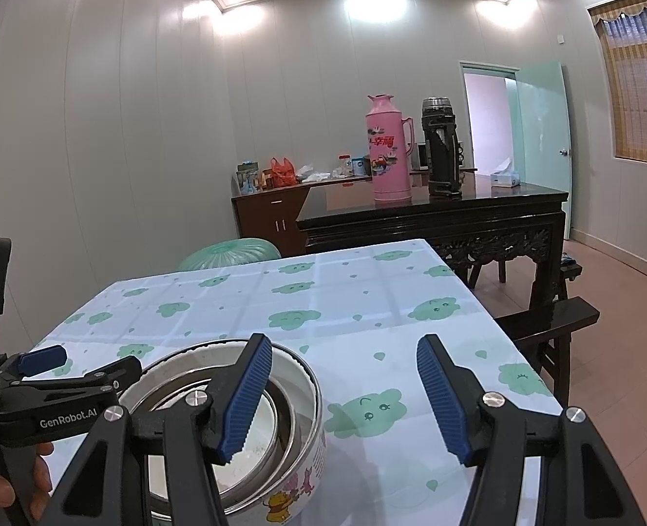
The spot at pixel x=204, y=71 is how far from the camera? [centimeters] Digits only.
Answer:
202.7
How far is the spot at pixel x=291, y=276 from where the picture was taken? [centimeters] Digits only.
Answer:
52.1
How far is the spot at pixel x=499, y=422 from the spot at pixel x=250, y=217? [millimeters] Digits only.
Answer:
2806
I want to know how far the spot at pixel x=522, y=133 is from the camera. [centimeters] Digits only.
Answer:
278.7
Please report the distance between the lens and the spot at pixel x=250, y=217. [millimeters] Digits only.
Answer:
2729
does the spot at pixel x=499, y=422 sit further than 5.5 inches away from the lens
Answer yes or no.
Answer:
no
